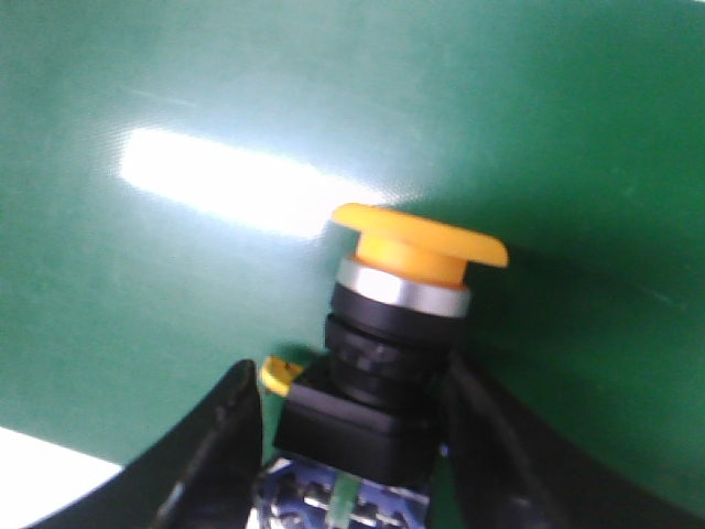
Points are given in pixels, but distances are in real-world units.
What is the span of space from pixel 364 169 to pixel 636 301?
0.074m

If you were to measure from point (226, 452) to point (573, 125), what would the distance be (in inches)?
4.22

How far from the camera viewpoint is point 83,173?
0.145 m

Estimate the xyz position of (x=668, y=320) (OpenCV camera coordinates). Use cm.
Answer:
(7.8, 1.7, 13.3)

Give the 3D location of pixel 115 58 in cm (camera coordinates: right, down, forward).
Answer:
(-6.1, -5.0, 14.3)

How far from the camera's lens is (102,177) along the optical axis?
0.145 meters

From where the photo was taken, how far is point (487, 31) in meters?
0.133

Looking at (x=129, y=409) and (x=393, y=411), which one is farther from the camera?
(x=129, y=409)

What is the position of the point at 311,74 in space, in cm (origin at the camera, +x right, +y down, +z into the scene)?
(-1.0, -4.5, 13.8)

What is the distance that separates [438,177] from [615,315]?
55 millimetres

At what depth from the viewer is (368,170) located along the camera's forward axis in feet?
0.454

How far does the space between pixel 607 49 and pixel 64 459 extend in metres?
0.176

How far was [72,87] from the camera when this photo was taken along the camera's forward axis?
144mm

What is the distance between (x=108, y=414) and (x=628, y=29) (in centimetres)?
16.4

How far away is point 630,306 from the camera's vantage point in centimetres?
13.4

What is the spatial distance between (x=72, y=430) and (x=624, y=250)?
15.1 cm

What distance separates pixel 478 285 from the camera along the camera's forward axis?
0.137 m

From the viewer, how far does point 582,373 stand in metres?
0.136

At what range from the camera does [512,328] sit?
0.448 ft

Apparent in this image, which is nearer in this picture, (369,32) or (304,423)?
(304,423)
